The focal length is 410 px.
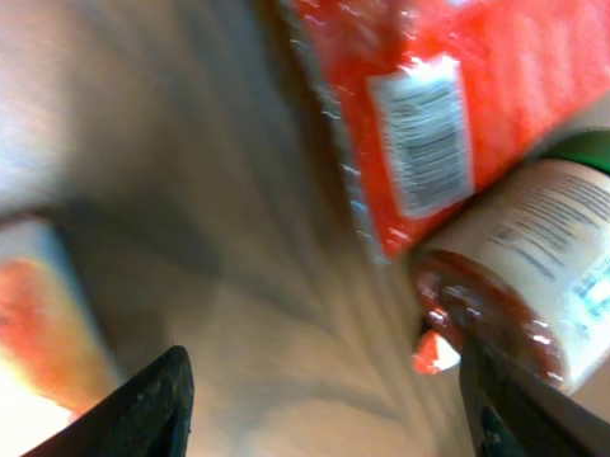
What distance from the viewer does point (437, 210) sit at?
0.121m

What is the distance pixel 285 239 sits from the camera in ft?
0.430

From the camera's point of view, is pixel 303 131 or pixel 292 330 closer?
pixel 303 131

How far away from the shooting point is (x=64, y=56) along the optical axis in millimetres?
87

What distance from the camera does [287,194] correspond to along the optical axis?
12.6cm

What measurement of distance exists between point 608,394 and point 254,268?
40.7 centimetres

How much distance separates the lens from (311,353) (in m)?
0.155

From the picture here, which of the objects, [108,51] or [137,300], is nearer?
[108,51]

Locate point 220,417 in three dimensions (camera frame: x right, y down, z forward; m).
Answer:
(-0.029, 0.065, 0.143)

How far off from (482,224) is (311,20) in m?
0.085

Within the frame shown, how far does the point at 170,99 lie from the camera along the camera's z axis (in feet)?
0.330

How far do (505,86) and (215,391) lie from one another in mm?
130

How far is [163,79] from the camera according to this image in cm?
9.8

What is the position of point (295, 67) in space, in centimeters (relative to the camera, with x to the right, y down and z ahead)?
(-0.3, -4.4, 11.3)

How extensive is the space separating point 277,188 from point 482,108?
6.2 centimetres

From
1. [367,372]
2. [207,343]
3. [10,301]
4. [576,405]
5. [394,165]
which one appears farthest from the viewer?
[367,372]

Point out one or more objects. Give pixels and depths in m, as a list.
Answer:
- red snack packet [472,114]: 0.110 m
- green-lidded jar [568,274]: 0.120 m

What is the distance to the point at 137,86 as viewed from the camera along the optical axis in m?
0.096
